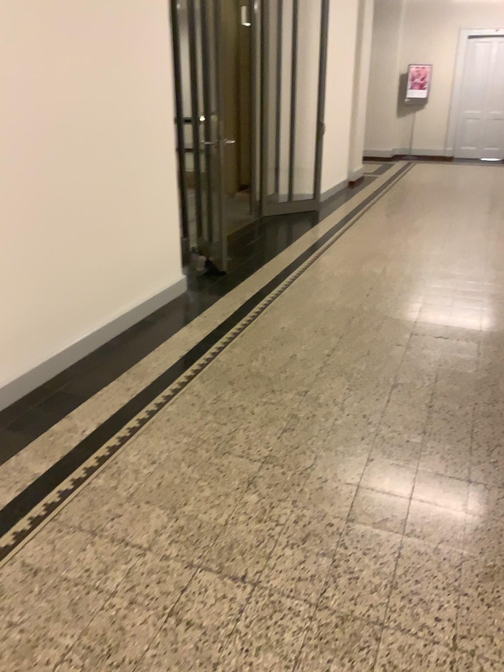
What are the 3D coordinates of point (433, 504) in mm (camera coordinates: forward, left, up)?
(2119, -688, -662)

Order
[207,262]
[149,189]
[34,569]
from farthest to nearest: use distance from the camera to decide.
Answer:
[207,262], [149,189], [34,569]

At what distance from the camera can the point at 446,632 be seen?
5.32ft

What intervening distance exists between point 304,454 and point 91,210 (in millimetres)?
1838

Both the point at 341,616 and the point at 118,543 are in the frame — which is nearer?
the point at 341,616

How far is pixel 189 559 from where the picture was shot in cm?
187

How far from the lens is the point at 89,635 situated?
1.61m

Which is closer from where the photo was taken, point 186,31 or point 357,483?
point 357,483

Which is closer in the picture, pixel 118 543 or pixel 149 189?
pixel 118 543

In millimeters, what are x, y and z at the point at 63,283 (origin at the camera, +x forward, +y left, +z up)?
(3062, 1025, 246)

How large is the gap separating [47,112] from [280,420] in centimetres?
188

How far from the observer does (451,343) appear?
343 centimetres

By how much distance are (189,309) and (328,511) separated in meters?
2.18

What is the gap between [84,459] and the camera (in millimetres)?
2373

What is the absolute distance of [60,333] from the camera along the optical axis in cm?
309

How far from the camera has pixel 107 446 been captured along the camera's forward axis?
2.46 meters

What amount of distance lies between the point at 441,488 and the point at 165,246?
2.58 meters

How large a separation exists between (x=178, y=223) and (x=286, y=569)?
115 inches

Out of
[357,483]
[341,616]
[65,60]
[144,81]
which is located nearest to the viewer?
[341,616]

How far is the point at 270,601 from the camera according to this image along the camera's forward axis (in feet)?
5.65

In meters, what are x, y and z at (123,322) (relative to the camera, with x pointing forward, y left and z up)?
(3.65, 0.83, 0.04)

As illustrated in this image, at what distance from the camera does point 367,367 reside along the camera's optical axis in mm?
3158

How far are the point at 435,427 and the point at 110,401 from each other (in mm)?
1581
